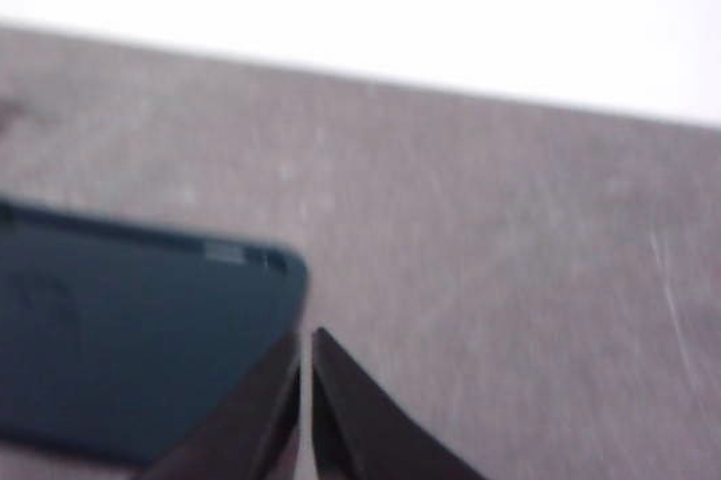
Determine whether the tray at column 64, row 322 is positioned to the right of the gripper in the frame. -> No
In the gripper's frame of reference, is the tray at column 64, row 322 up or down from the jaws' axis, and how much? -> Down 9.8 centimetres
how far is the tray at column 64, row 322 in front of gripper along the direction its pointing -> Approx. 16.3 centimetres
